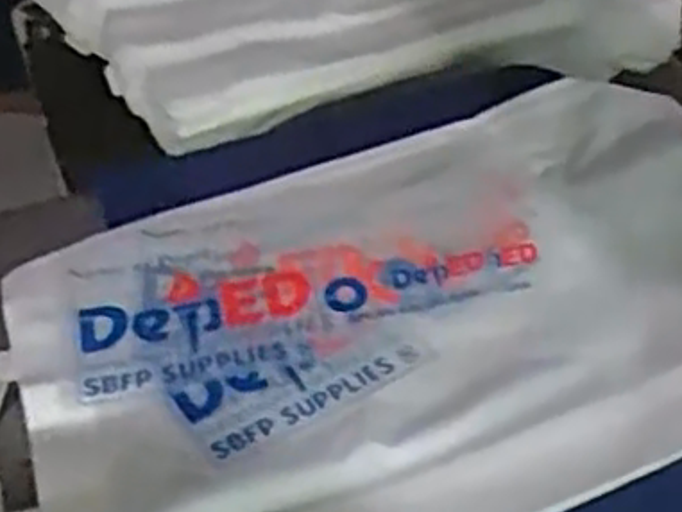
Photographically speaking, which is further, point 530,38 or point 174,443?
point 530,38

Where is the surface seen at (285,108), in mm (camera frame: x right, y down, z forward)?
(-35, -98, 748)

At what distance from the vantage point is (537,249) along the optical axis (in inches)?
24.44

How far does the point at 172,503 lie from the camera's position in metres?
0.529

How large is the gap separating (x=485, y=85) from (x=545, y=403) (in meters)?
0.260

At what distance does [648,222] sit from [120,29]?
0.419 meters

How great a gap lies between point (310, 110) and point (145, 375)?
24.5 cm

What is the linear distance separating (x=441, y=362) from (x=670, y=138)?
0.687 feet

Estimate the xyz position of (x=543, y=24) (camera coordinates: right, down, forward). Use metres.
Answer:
(0.160, -0.183, 0.856)

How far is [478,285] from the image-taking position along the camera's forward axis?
0.614 meters

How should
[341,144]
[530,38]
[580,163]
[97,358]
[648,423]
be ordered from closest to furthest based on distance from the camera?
[648,423], [97,358], [580,163], [341,144], [530,38]

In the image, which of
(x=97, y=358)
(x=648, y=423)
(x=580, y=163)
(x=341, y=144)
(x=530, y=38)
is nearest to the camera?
(x=648, y=423)

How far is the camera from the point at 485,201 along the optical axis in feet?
2.128

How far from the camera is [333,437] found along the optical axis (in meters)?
0.551

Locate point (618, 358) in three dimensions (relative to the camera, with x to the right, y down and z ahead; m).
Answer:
(0.146, 0.054, 0.563)

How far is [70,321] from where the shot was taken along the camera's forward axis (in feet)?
2.001

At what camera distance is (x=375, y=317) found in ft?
1.987

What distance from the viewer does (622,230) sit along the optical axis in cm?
62.2

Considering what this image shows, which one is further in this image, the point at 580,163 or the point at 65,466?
the point at 580,163

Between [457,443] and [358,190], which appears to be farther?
[358,190]

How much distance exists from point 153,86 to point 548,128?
27.9 cm

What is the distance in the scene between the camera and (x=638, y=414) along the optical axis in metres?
0.532

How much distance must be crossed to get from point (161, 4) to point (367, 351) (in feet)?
1.356
